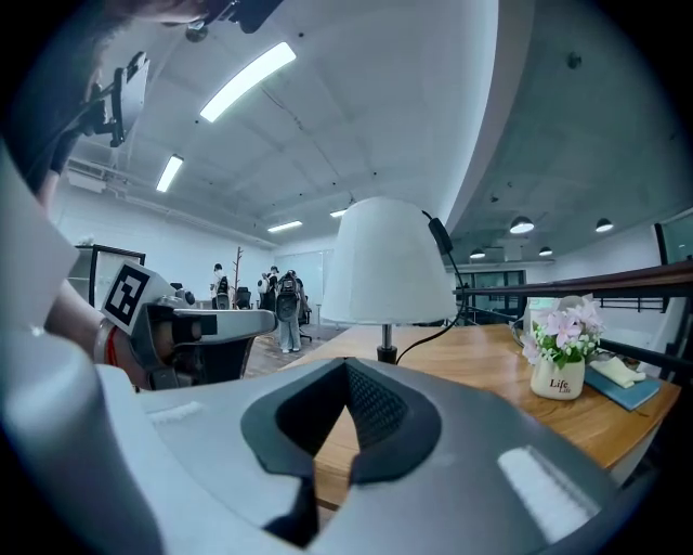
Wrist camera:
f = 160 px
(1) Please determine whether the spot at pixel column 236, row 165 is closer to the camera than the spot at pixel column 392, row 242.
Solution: No.
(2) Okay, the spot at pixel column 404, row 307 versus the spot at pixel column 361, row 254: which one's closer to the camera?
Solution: The spot at pixel column 404, row 307.
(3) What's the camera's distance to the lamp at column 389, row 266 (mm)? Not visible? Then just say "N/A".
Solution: 180 mm.
